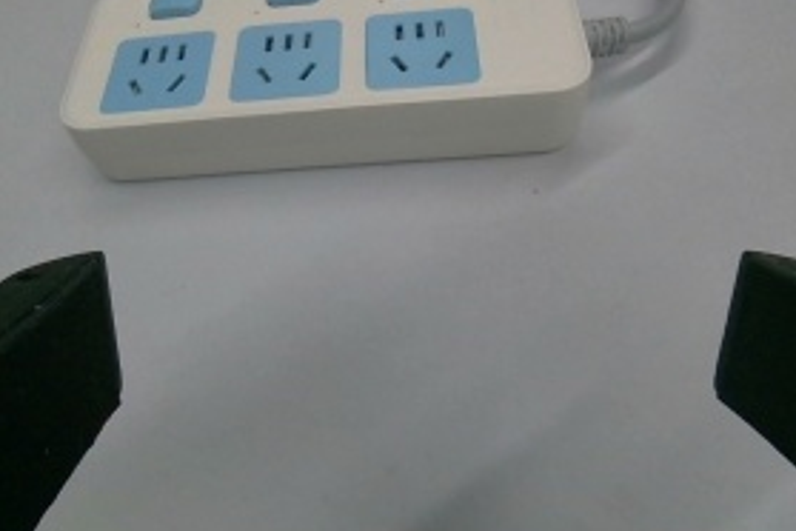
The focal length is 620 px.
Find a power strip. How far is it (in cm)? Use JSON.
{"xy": [329, 58], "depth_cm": 19.2}
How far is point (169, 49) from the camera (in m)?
0.203
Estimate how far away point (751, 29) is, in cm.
21.8
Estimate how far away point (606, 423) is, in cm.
15.7
